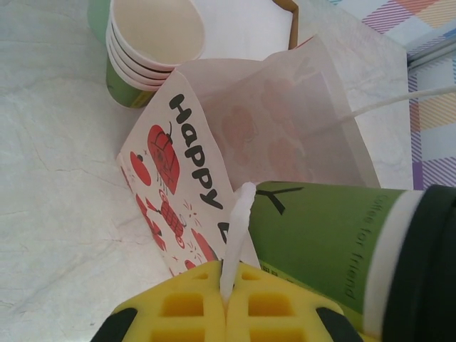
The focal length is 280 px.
- Starting at the camera, which would the arm touch after the shorter straight move, the black lid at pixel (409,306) or the cup?
[1] the cup [2] the black lid
- 2
- If the picture were mirrored top-to-bottom, would the cup then sit nearer the bottom edge than the black lid?
[1] yes [2] no
- 1
- To stretch a string straight from the camera to one object, which needs the shorter string, the black lid or the cup?
[1] the black lid [2] the cup
- 1
- If a laser dot intended for the black lid fell on the cup, would the dot be off to the left or right of where it should be?
[1] right [2] left
- 2
- If the cup and the black lid were accidentally swapped, on which side of the cup would the black lid then be, right or left?
[1] left [2] right
- 1
